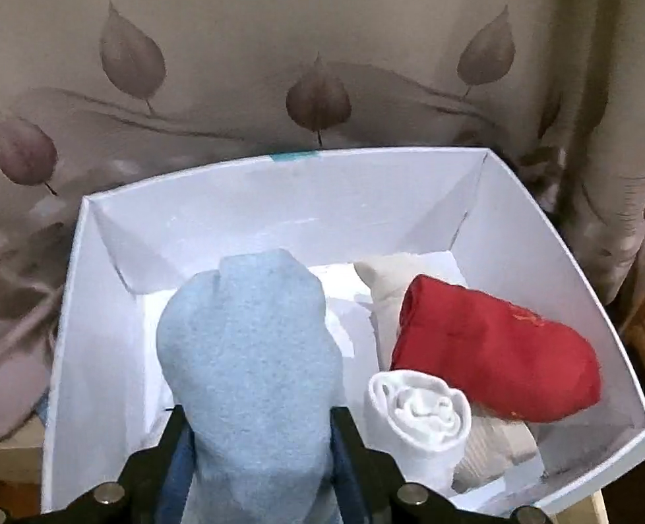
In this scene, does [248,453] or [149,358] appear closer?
[248,453]

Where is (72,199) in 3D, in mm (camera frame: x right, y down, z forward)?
(-271, -76, 384)

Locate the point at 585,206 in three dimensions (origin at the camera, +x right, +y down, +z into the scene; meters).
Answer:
(0.297, -0.069, 0.383)

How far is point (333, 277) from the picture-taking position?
34.3 centimetres

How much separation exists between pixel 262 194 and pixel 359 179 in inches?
2.82

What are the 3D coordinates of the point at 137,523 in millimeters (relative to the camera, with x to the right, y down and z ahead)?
(-35, 52, 62)

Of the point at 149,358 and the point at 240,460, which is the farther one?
the point at 149,358

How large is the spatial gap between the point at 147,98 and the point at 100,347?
0.218m

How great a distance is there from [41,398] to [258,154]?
44.1 cm

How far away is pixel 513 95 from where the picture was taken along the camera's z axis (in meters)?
0.372

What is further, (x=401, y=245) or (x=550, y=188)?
(x=550, y=188)

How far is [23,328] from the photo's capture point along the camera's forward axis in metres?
0.444

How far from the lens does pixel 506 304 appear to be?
0.212 meters

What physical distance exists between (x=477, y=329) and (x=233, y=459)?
0.142m

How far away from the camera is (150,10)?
0.236 m

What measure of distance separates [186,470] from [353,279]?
0.850ft

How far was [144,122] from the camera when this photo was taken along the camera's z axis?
33.6 cm

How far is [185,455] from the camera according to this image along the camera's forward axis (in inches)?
3.71

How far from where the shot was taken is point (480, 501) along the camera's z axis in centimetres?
22.9

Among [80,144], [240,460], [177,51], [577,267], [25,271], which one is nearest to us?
[240,460]

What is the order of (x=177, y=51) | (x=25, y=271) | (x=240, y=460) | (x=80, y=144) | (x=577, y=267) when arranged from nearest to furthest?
(x=240, y=460) → (x=577, y=267) → (x=177, y=51) → (x=80, y=144) → (x=25, y=271)

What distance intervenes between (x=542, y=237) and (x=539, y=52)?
0.225 meters

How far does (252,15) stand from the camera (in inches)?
10.22
